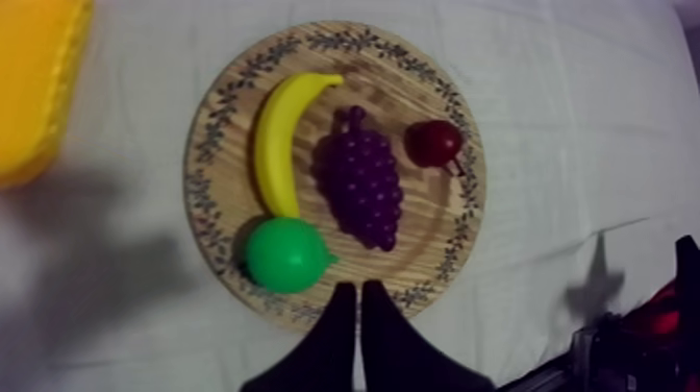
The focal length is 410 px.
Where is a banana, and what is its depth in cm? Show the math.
Pixel: (302, 86)
Edge pixels: (266, 206), (310, 73)
Size in pixels = √((310 − 266)² + (206 − 73)²) = 140 px
Real size ≈ 13.2 cm
Depth = focal length × real size ÷ size in pixels = 410 × 13.2 ÷ 140 = 38.7 cm
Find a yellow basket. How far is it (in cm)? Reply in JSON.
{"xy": [45, 25], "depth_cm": 20.9}
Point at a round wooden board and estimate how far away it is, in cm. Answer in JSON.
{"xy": [399, 84], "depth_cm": 43.0}
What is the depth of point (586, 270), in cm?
54.5
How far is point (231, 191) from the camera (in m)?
0.363
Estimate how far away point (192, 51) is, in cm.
35.9
